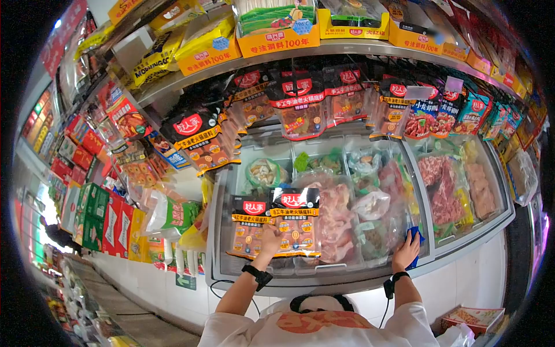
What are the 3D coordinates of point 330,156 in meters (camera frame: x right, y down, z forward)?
(0.263, -0.084, 0.967)

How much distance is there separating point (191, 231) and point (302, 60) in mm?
779

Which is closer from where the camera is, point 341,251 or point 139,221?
point 341,251

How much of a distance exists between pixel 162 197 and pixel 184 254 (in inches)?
22.02

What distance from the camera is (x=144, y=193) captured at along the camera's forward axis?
44.72 inches

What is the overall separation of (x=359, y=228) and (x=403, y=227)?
0.861 ft

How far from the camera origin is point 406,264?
0.45 m

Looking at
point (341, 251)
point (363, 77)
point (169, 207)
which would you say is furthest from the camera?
point (169, 207)

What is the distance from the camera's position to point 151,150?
0.61 meters

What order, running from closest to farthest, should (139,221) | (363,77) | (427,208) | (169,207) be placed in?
(363,77), (427,208), (169,207), (139,221)

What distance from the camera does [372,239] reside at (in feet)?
2.51

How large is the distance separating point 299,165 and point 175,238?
90.9 cm

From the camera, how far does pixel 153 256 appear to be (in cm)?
90.8

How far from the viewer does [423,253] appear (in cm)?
49.8

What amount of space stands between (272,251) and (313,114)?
43.6 centimetres

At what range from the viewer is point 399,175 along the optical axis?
78.0 cm

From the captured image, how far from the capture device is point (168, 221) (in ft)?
2.52

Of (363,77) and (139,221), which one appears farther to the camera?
(139,221)

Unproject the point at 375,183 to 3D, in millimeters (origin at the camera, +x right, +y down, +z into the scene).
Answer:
(477, 59, 830)

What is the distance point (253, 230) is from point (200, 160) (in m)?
0.32

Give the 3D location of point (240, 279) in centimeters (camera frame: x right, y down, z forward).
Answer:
(-11.1, 27.7, 39.1)

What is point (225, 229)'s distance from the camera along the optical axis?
72.1cm

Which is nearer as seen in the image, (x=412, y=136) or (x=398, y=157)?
(x=412, y=136)
